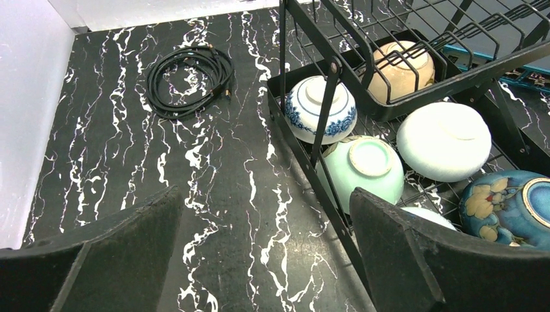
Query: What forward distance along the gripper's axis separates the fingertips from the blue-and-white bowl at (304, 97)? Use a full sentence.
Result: Depth-wise, along the approach, the blue-and-white bowl at (304, 97) lies in front of the fingers by 24.6 cm.
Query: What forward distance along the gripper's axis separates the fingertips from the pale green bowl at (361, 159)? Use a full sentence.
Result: Depth-wise, along the approach, the pale green bowl at (361, 159) lies in front of the fingers by 13.9 cm.
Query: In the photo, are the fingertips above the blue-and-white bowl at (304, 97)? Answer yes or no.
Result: No.
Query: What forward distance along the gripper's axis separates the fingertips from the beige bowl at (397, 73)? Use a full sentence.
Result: Depth-wise, along the approach, the beige bowl at (397, 73) lies in front of the fingers by 27.4 cm.
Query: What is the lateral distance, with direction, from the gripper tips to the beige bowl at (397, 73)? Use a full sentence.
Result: With respect to the gripper tips, the lateral displacement of the beige bowl at (397, 73) is 18.9 cm right.
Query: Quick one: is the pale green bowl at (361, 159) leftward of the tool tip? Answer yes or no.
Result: No
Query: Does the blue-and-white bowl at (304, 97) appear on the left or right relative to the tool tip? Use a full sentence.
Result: To line up with the blue-and-white bowl at (304, 97), the gripper must shift right.
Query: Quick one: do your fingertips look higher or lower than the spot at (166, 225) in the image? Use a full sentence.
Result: The fingertips are higher in the image.
